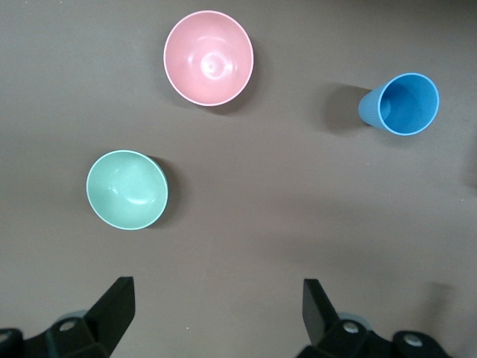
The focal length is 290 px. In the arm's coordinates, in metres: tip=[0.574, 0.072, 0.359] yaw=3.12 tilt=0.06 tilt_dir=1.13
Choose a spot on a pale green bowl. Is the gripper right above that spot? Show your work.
Pale green bowl: at (127, 184)
Going straight down, the gripper lands at: (237, 179)
Offset right in the image ≈ -0.200 m
Offset up in the image ≈ -0.008 m
Image right, in the arm's axes = (cos(yaw), sin(yaw)) = (cos(3.12), sin(3.12)) = (-1.000, 0.022)
Image up, in the arm's axes = (-sin(yaw), cos(yaw)) = (-0.022, -1.000)
Move = offset right × image right + offset up × image up = -0.200 × (-1.000, 0.022) + (-0.008) × (-0.022, -1.000) = (0.200, 0.004) m
Goal = tip + move = (0.574, 0.072) + (0.200, 0.004) = (0.774, 0.076) m
Distance to move = √(0.200² + 0.004²) = 0.200 m
Lined up (within 0.02 m)? 0.200 ≥ 0.02, so no
